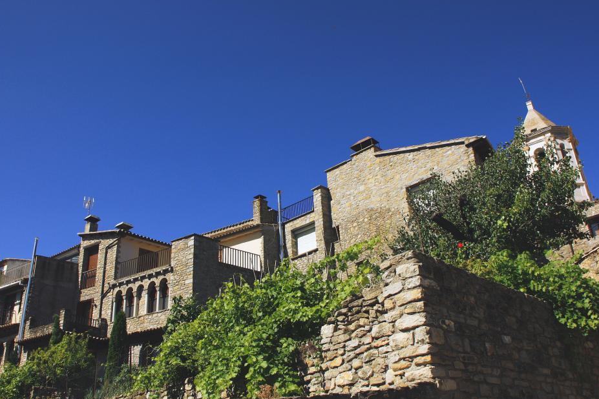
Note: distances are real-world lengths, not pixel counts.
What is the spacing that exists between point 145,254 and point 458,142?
16231 mm

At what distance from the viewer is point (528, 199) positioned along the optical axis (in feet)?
49.1

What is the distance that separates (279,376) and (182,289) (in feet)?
48.2

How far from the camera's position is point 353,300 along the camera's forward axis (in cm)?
731

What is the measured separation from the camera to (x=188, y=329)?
11.4m

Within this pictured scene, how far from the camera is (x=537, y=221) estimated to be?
15083 millimetres

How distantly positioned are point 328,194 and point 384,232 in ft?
15.0

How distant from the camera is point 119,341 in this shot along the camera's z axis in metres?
21.8

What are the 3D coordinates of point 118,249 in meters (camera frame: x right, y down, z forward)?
(-9.51, 2.63, 26.83)

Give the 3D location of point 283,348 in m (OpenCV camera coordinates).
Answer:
(-0.24, 2.32, 7.96)

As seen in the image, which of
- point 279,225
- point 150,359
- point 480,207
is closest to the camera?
point 480,207

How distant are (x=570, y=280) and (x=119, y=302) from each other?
69.0ft

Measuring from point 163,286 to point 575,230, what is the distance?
1654 cm

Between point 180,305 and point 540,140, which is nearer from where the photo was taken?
point 180,305

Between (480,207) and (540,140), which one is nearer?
(480,207)

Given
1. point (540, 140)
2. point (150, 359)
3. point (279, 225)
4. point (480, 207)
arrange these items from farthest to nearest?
point (540, 140) → point (279, 225) → point (150, 359) → point (480, 207)

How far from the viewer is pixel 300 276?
30.6 ft

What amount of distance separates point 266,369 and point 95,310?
66.7 feet

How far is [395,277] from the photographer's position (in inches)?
263

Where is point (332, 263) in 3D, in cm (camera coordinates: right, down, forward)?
(66, 129, 1031)

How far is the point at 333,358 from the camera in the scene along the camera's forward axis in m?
7.29

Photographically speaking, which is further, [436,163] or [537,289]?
[436,163]

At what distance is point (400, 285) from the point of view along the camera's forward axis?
6.54m
